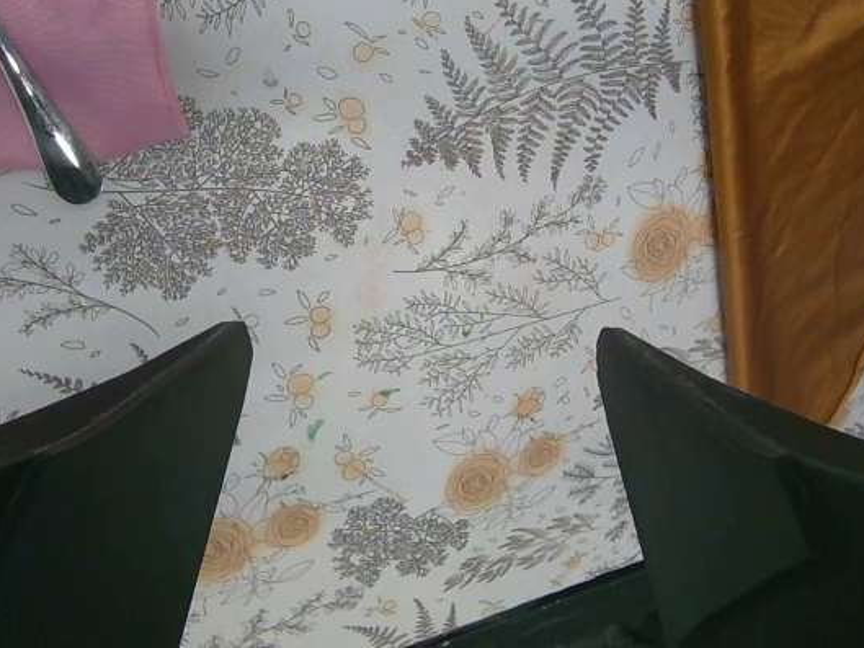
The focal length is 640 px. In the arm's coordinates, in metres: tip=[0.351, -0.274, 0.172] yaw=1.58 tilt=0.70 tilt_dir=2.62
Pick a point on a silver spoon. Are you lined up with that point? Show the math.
Silver spoon: at (23, 93)
Where the gripper would land if it went straight down: (290, 214)
Error right in the image ≈ -0.095 m
Error up in the image ≈ 0.052 m
Image right, in the arm's axes = (cos(yaw), sin(yaw)) = (cos(1.58), sin(1.58)) = (-0.009, 1.000)
Image up, in the arm's axes = (-sin(yaw), cos(yaw)) = (-1.000, -0.009)
Move = error right × image right + error up × image up = -0.095 × (-0.009, 1.000) + 0.052 × (-1.000, -0.009) = (-0.051, -0.095) m
Goal = tip + move = (0.351, -0.274) + (-0.051, -0.095) = (0.300, -0.369) m
Distance to move = √((-0.051)² + (-0.095)²) = 0.108 m
Lined up (within 0.02 m)? 0.108 ≥ 0.02, so no
